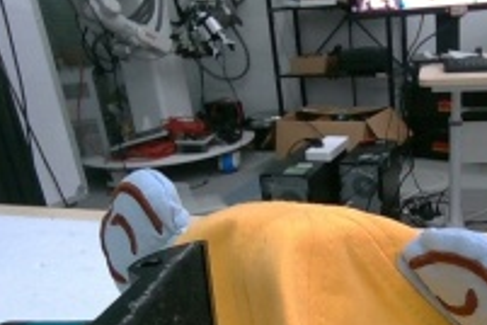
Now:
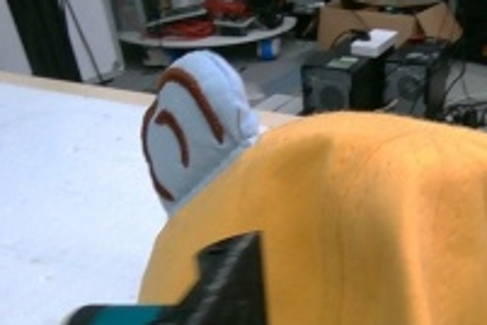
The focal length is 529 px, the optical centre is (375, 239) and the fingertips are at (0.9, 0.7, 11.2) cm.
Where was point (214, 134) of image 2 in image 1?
[155, 227]
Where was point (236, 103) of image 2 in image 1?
[170, 203]
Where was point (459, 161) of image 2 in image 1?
[325, 227]
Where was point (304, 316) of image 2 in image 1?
out of view
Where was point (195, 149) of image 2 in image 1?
[141, 240]
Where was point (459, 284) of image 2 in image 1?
[334, 315]
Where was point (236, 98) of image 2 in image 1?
[170, 199]
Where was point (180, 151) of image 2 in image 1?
[130, 243]
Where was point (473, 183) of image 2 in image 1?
[337, 241]
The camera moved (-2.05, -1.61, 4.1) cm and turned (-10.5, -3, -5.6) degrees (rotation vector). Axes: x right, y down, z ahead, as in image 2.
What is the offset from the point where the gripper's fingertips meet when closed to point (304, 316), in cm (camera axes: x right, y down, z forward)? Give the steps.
Match in image 1: out of view, so can't triangulate
Depth by eye ≈ 11.2 cm
Right of the camera = (x - centre x) * depth / focal length = (304 - 375) * 11.2 / 529 = -1.5 cm
Down from the camera = (y - centre y) * depth / focal length = (316 - 239) * 11.2 / 529 = 1.6 cm
Offset = (right, down, depth) - fingertips = (-1.5, 1.6, 11.2) - (0.9, 0.7, 11.2) = (-2.4, 0.9, 0.0) cm
Between the fingers? maybe
